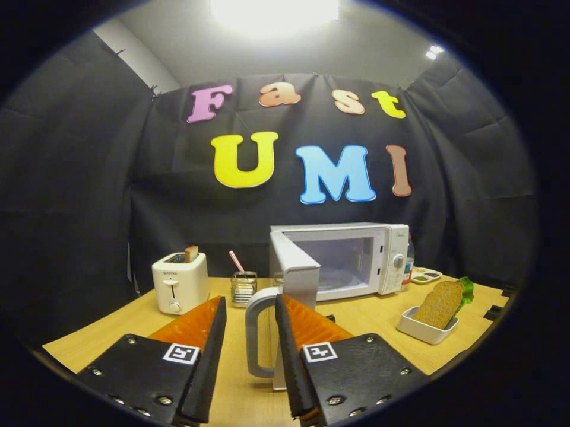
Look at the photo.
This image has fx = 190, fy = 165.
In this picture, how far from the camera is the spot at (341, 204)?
0.822 m.

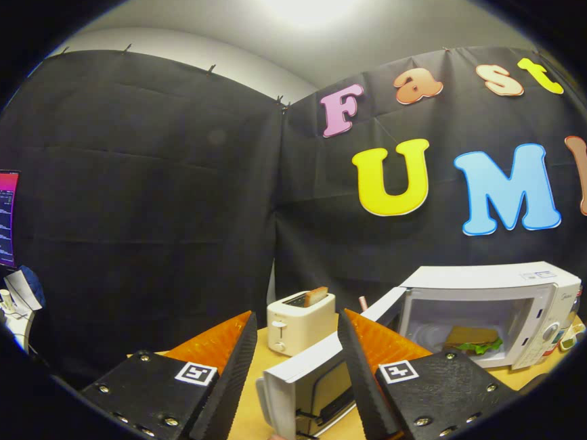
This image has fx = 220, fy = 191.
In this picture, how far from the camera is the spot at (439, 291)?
0.314 m.

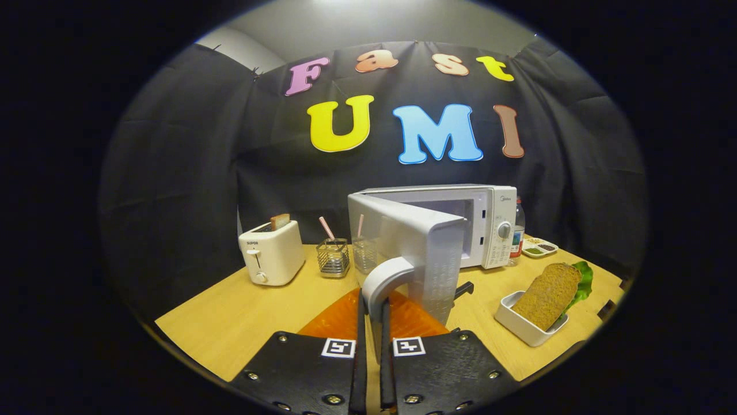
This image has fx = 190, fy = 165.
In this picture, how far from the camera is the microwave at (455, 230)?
0.112 m.

